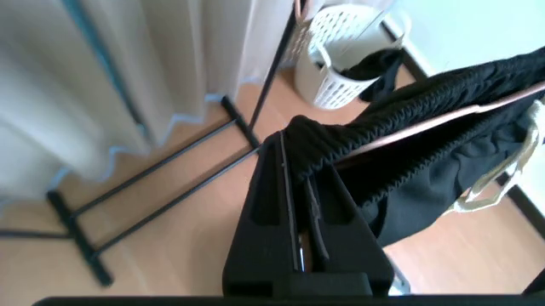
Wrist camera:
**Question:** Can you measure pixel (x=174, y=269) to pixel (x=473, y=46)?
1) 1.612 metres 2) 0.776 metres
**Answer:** 1) 1.612 metres

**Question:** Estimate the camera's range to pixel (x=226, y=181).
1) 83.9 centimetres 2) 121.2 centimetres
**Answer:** 2) 121.2 centimetres

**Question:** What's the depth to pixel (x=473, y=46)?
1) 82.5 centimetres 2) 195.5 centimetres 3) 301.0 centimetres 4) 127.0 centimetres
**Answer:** 4) 127.0 centimetres

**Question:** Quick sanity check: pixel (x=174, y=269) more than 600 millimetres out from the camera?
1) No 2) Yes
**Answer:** 2) Yes

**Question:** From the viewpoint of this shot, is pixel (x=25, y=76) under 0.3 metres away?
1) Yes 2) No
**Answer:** 2) No

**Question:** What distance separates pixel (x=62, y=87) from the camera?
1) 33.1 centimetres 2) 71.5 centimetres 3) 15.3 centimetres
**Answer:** 2) 71.5 centimetres

